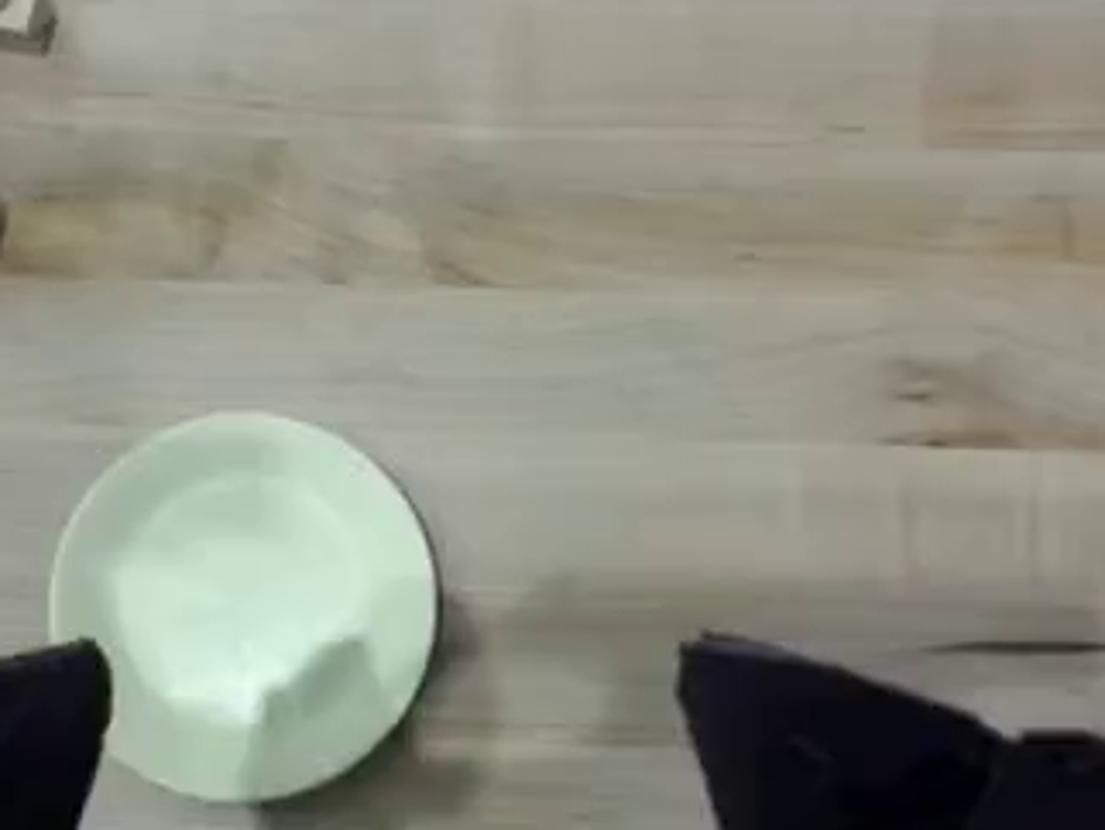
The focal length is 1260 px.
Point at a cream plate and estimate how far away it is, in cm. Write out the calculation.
Location: (245, 601)
Endpoints: (165, 428), (330, 779)
Apparent size = sqrt((330 - 165)**2 + (779 - 428)**2) = 388 px
Real size ~ 11.5 cm
Depth = focal length * real size / apparent size = 1260 * 11.5 / 388 = 37.3 cm
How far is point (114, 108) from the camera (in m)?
0.394
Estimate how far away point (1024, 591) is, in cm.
36.3
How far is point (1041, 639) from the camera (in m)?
0.362
